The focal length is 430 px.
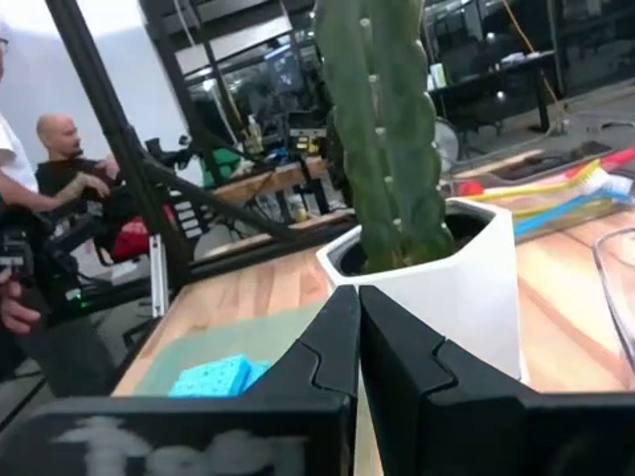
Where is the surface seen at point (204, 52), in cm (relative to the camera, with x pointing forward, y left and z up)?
(492.6, 129.8, 213.7)

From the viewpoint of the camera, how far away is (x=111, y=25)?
404.3 centimetres

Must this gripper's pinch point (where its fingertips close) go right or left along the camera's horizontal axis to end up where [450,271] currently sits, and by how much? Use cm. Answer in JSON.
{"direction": "right", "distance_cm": 6.5}

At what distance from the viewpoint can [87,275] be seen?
854 mm

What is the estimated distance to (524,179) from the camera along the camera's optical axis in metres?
0.751

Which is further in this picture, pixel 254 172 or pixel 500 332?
pixel 254 172

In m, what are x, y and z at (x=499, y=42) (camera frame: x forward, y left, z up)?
(4.360, -1.877, 2.014)

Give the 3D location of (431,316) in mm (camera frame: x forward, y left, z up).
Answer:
(263, -70, -48)

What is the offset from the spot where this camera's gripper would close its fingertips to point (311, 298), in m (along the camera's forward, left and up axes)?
(0.484, 0.020, -0.065)

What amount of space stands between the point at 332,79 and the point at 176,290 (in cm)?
61.6

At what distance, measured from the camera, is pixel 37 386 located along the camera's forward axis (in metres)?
2.621

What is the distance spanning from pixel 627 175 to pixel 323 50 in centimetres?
47.2

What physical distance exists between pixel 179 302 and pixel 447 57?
172.01 inches

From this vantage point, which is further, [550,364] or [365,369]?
[550,364]

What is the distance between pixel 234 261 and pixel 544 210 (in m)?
0.513

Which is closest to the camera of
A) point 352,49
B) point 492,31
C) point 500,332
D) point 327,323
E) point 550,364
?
point 327,323

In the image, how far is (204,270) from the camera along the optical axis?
800mm

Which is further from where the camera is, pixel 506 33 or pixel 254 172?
pixel 506 33

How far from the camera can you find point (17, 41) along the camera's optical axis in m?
3.302

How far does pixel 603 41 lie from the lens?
14.811ft

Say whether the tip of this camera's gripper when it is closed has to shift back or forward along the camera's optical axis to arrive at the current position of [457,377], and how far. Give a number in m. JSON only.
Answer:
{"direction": "back", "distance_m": 0.047}

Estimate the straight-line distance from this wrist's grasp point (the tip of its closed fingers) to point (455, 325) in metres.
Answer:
0.174

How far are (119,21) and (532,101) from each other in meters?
4.196

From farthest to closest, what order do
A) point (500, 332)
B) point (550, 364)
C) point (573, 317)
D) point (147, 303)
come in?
point (147, 303) → point (573, 317) → point (550, 364) → point (500, 332)

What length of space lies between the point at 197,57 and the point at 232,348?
509.8 centimetres

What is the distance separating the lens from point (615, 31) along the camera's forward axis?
4487 millimetres

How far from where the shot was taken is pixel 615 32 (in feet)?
14.721
